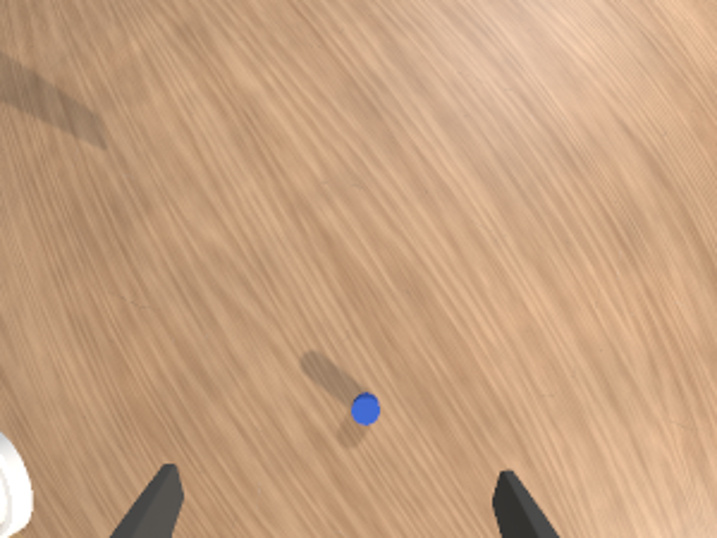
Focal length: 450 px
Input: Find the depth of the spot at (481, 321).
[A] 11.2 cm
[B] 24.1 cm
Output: B
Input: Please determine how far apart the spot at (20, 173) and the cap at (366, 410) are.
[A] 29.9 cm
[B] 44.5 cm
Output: A
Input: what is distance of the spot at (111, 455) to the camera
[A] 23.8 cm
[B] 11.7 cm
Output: A
